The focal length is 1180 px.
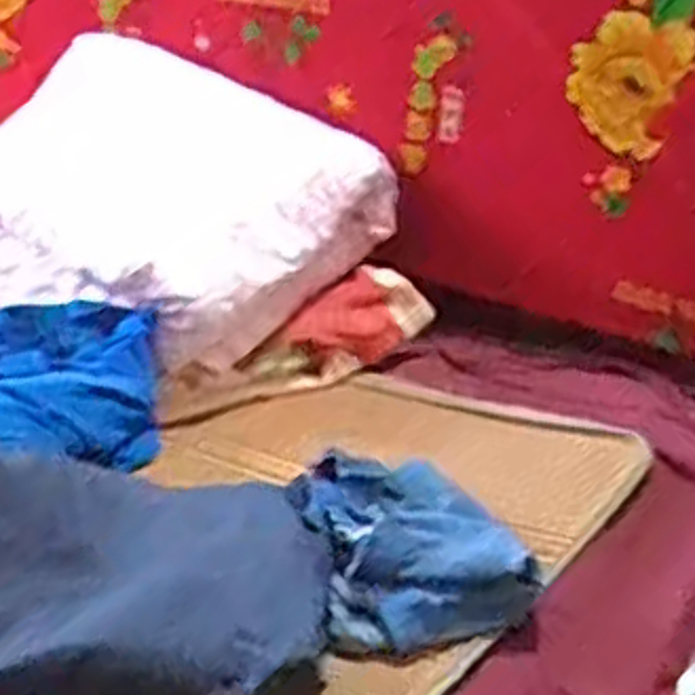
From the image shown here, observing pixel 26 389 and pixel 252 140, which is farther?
pixel 252 140

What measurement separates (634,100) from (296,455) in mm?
479

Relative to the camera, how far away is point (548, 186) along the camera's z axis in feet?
4.23

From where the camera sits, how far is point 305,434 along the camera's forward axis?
3.691 feet

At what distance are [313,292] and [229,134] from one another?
215mm

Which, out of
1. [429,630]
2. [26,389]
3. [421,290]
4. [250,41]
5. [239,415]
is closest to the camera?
[429,630]

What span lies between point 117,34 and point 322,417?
59.2 centimetres

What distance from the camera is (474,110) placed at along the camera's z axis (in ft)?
4.26

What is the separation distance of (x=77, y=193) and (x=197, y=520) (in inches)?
18.85

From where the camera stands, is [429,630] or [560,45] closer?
[429,630]

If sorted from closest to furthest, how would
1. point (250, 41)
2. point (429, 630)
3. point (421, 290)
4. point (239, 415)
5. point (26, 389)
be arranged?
1. point (429, 630)
2. point (26, 389)
3. point (239, 415)
4. point (421, 290)
5. point (250, 41)

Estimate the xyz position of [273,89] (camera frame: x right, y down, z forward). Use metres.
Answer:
(-0.088, -0.305, 1.388)

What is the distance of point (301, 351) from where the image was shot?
1.21 m

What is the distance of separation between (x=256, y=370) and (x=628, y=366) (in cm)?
37.1

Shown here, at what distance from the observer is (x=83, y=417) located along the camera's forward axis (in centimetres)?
100.7

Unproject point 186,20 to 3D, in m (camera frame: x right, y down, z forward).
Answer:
(-0.195, -0.398, 1.420)

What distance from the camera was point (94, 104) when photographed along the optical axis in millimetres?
1303

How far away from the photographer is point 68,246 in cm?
118.3

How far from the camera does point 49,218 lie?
1202 millimetres

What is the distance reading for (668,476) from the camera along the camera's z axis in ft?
3.43

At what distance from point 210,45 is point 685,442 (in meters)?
0.74

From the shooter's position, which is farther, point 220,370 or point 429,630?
point 220,370

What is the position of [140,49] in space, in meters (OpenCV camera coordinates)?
(-0.247, -0.356, 1.398)
